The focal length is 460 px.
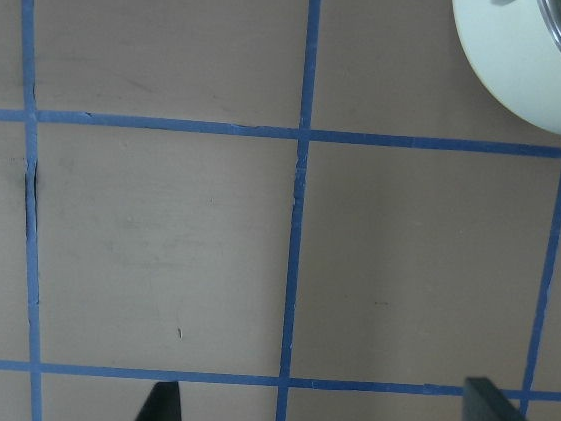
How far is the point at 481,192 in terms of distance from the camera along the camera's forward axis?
420 millimetres

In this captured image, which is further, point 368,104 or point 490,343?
point 490,343

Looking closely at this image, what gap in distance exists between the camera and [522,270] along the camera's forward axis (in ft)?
1.416

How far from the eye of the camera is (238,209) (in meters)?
0.420

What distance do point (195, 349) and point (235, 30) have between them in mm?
293

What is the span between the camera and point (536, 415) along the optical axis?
45.5 cm

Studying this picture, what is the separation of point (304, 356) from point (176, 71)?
287 millimetres

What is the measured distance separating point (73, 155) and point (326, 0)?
0.257 m

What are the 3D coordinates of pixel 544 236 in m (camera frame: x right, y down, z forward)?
(0.245, 0.024, 0.427)

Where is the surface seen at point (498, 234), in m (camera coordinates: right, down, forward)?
(0.202, 0.022, 0.426)

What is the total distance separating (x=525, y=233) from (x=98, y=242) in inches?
15.50

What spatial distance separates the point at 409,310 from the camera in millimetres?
437

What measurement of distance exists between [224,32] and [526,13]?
0.230 metres

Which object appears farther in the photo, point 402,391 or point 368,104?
point 402,391

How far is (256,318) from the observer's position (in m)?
0.437

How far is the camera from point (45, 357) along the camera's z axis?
1.453 feet

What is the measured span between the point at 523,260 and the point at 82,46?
439 millimetres

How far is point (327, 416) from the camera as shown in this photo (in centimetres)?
45.4

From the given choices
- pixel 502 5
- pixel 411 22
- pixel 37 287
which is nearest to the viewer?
pixel 502 5

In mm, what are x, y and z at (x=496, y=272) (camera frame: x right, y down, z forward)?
(203, 58, 432)

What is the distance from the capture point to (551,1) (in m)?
0.273

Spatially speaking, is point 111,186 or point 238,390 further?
point 238,390

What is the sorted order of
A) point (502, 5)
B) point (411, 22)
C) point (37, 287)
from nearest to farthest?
point (502, 5) < point (411, 22) < point (37, 287)
